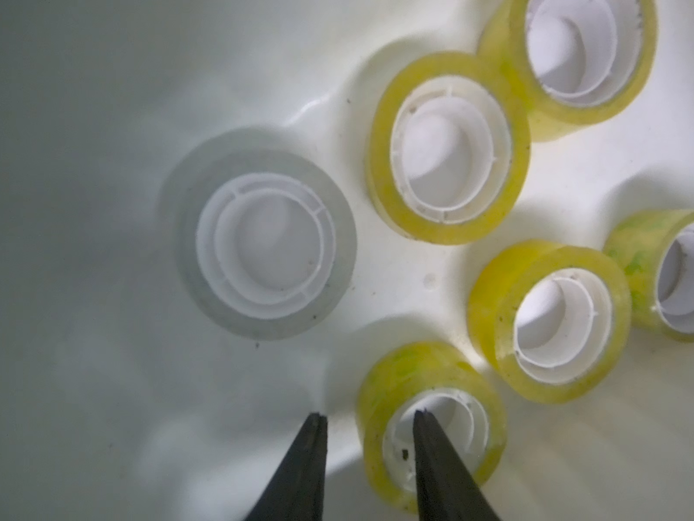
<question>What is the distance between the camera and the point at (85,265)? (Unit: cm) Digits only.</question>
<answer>9.7</answer>
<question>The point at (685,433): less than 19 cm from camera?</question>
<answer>yes</answer>
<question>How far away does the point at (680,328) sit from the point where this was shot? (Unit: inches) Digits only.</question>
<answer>3.8</answer>
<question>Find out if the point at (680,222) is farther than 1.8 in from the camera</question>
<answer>yes</answer>
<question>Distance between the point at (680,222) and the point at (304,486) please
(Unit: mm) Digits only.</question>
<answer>137</answer>
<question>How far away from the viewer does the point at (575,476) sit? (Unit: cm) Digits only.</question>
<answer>8.8</answer>
